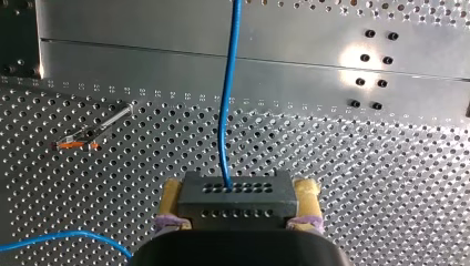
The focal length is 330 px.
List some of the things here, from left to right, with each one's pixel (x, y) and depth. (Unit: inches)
- black screw: [8, 69]; 17.0 in
- black screw: [33, 72]; 16.9 in
- metal tool with orange tip: [88, 137]; 12.5 in

